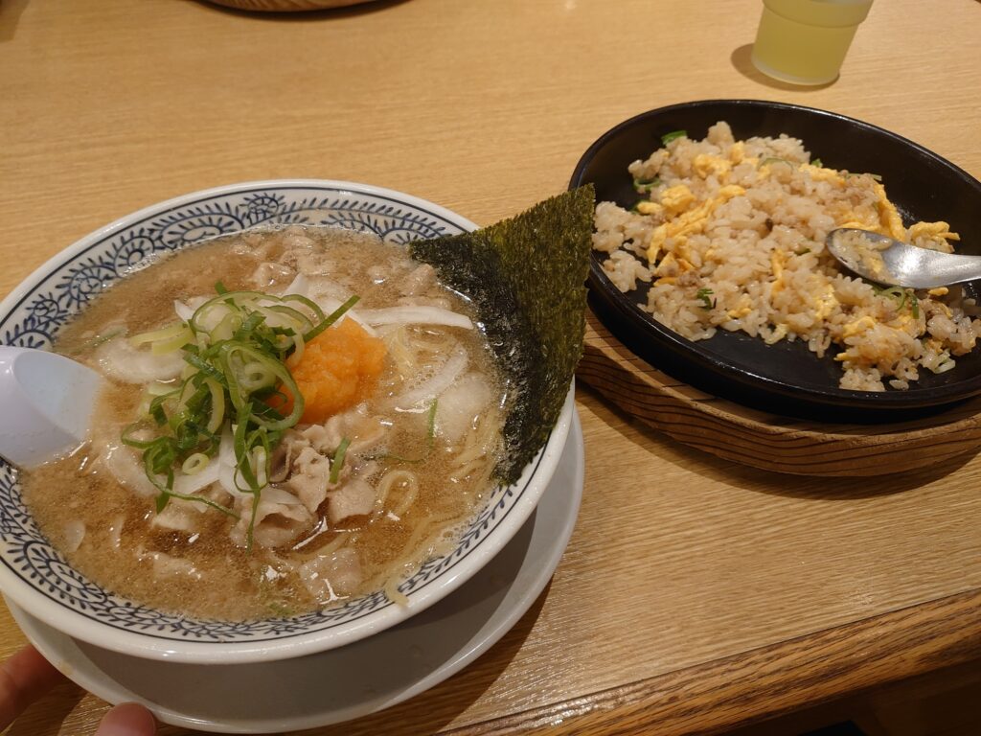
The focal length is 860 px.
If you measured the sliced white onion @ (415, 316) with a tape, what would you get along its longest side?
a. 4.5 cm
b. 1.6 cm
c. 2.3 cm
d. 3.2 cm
a
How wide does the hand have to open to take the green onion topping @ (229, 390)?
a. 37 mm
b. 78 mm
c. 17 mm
b
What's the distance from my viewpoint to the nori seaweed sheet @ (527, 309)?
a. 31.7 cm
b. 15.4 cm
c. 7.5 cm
a
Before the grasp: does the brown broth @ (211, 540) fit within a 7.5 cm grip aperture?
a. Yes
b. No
b
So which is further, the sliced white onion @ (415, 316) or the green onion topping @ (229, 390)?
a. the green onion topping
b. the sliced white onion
b
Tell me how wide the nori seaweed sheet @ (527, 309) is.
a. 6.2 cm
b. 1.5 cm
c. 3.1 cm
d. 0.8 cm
a
